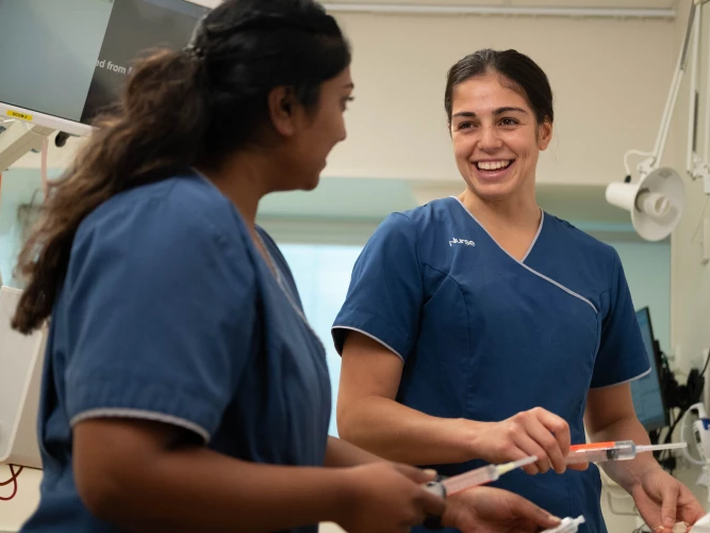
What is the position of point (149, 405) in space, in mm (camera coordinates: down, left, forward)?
(102, 151, 671)

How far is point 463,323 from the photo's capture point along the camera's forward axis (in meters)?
1.32

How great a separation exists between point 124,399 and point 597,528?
931mm

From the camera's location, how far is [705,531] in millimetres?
1173

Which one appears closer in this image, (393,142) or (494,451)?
(494,451)

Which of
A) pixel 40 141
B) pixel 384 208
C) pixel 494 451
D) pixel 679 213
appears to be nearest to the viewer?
pixel 494 451

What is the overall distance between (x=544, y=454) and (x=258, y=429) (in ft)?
1.27

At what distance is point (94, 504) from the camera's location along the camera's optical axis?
0.67m

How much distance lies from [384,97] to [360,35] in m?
0.32

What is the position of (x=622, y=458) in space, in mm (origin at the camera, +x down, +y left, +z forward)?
(241, -335, 1146)

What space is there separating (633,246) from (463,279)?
3304 mm

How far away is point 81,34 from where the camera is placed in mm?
1990

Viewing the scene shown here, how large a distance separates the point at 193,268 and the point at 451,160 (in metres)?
3.38

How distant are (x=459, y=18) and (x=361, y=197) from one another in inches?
37.1

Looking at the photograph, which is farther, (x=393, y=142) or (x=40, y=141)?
(x=393, y=142)

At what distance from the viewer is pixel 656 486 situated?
136 cm

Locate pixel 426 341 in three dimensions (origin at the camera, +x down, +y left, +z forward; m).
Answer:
(0.11, -0.10, 1.34)

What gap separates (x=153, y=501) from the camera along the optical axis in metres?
0.67

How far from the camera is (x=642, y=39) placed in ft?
13.2

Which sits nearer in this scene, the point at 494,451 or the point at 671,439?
the point at 494,451

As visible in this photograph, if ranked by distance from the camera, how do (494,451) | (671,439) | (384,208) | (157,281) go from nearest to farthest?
(157,281)
(494,451)
(671,439)
(384,208)

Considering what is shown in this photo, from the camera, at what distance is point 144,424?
68cm

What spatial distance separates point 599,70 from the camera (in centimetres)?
401
